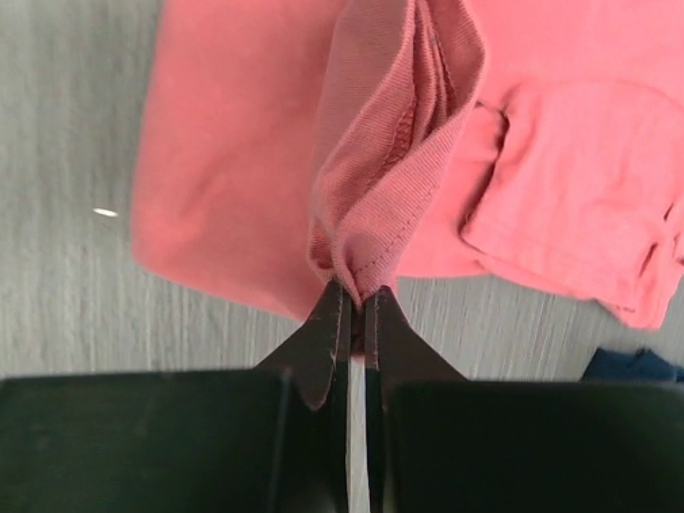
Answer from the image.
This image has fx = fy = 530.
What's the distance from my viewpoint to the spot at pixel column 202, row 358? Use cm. 28.9 cm
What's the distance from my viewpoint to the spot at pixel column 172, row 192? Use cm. 24.3 cm
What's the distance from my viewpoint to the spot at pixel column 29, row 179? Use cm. 22.5 cm
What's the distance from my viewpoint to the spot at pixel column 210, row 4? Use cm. 22.1 cm
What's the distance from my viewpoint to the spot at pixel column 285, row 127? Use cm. 24.6 cm
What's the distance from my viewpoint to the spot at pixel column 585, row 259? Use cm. 36.9 cm
